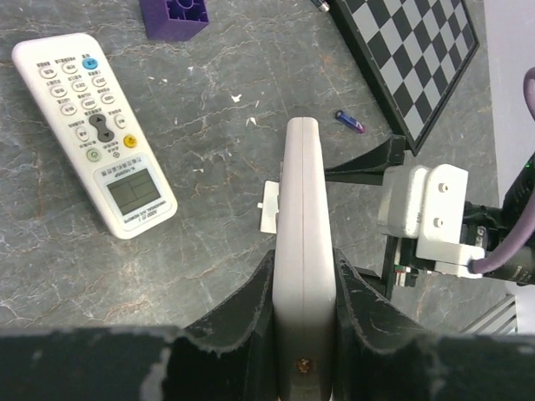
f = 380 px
> Width across the remote control @ (60, 62), please.
A) 0.102 metres
B) 0.049 metres
B)
> Quick one: the remote control @ (60, 62) or the purple block, which is farther out from the camera?
A) the remote control
B) the purple block
B)
